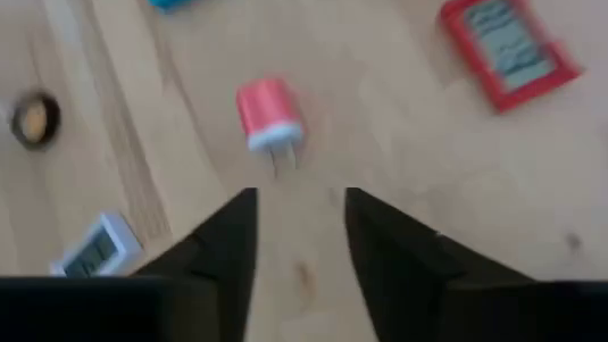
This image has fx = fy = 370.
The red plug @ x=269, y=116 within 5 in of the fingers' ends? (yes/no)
yes

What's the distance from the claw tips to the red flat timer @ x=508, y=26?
5.6 in

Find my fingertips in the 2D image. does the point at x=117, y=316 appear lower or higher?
lower

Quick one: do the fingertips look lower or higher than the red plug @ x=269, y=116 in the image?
lower

